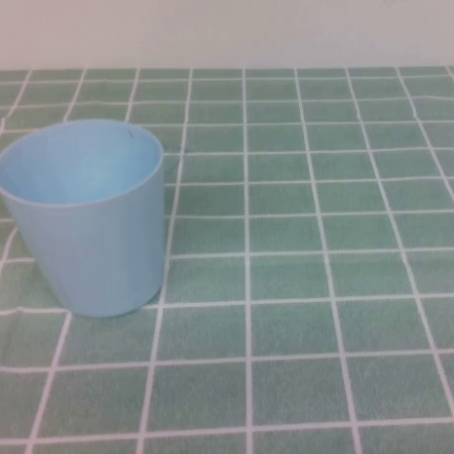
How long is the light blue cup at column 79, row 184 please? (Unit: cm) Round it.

around 10 cm

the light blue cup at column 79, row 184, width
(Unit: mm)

68 mm wide.

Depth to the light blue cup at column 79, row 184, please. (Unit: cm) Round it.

Around 33 cm.

